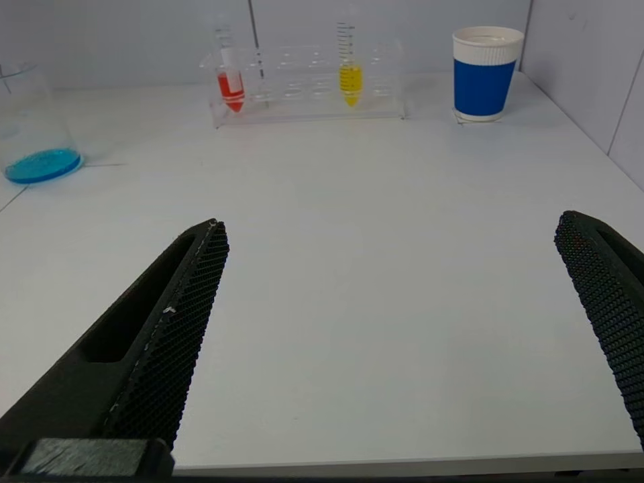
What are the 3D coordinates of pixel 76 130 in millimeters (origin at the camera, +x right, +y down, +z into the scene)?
(-309, -141, 580)

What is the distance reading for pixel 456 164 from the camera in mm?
432

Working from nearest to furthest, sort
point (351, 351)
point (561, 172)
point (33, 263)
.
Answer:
point (351, 351) < point (33, 263) < point (561, 172)

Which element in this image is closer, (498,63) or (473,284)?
(473,284)

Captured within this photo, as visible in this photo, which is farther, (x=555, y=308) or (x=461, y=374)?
(x=555, y=308)

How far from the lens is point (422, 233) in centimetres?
34.7

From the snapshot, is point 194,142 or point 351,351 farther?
point 194,142

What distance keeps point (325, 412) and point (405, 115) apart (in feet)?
1.333

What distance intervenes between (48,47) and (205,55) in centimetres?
23.2

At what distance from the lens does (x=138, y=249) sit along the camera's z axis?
36.5cm

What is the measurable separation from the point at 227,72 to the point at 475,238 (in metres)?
0.360

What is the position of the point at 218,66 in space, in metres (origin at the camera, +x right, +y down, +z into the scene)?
(-0.124, -0.212, 0.543)

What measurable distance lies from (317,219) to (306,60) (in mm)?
390

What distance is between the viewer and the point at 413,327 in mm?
272

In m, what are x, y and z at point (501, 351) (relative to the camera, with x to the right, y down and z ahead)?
(0.106, 0.065, 0.249)

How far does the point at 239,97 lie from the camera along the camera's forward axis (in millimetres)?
544

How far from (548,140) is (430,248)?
0.234m

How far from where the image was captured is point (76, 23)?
0.660 meters

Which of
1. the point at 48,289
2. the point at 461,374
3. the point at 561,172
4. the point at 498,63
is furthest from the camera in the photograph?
the point at 498,63

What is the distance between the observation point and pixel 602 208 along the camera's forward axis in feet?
1.151

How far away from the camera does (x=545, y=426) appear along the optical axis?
0.211 metres

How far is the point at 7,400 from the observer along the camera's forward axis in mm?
260

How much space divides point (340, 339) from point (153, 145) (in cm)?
36.8
